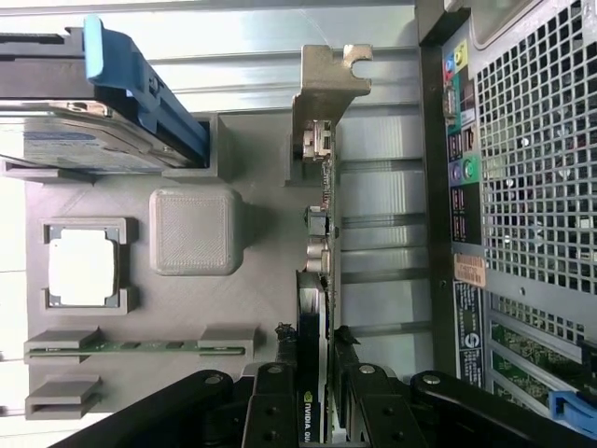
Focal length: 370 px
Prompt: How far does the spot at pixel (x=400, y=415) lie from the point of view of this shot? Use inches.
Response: About 3.2 in.

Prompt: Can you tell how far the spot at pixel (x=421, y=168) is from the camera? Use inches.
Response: About 10.4 in.

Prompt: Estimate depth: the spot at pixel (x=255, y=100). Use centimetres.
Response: About 26.2 cm.

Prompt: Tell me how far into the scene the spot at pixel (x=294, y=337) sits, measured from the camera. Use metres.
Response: About 0.139 m.

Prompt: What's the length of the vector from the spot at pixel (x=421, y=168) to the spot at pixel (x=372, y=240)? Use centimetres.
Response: About 6.3 cm.

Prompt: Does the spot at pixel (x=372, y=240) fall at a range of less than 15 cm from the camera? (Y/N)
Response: N.

